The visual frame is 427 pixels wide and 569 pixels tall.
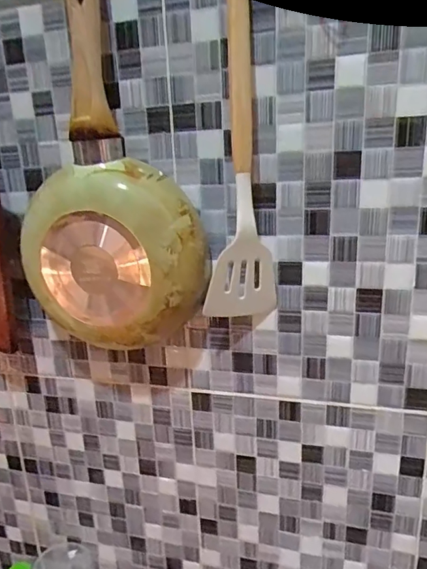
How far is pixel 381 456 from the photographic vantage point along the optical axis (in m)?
0.486

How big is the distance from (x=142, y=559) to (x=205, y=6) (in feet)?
2.128

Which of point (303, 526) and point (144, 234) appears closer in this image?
point (144, 234)

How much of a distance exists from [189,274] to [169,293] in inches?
1.02

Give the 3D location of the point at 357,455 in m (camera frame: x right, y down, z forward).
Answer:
(0.152, 0.181, 0.494)

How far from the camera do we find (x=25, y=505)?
65.0 centimetres

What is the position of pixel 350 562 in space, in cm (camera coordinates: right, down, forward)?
(15.8, 31.9, 53.2)

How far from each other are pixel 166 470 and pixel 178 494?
0.036 metres

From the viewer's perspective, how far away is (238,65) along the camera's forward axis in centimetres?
39.3

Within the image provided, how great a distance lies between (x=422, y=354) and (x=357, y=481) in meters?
0.161

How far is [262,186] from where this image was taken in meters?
0.441

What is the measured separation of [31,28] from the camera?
0.457m

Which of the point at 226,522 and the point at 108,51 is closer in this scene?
the point at 108,51

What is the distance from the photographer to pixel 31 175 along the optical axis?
0.495 meters

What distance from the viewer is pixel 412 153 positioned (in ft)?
1.318

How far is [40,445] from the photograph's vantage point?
60.9 cm

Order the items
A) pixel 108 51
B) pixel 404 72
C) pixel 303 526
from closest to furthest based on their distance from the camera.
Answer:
pixel 404 72 → pixel 108 51 → pixel 303 526

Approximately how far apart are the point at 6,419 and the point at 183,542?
284 mm

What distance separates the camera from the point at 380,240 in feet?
1.406

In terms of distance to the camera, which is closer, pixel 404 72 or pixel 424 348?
pixel 404 72

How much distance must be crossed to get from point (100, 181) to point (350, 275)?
0.246m

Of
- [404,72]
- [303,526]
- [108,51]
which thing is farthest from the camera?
[303,526]

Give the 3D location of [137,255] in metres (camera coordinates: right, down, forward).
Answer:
(-0.070, -0.026, 0.435)
